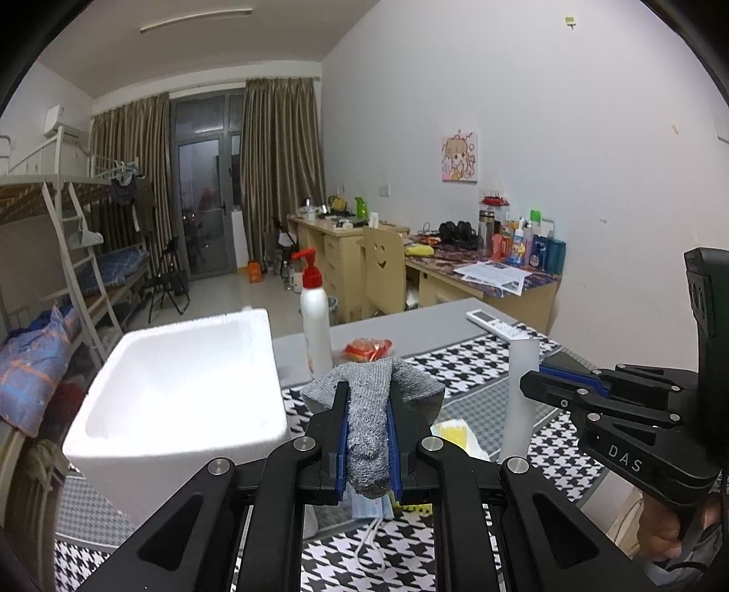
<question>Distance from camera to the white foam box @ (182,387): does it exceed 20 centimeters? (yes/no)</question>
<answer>Yes</answer>
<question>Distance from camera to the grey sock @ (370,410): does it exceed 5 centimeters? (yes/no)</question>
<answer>Yes</answer>
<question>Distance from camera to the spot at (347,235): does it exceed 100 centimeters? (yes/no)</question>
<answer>Yes</answer>
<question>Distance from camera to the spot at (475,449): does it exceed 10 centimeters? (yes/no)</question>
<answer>Yes</answer>
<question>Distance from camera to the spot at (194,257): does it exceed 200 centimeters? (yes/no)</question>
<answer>Yes</answer>
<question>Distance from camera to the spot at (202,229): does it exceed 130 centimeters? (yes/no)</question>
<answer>Yes</answer>
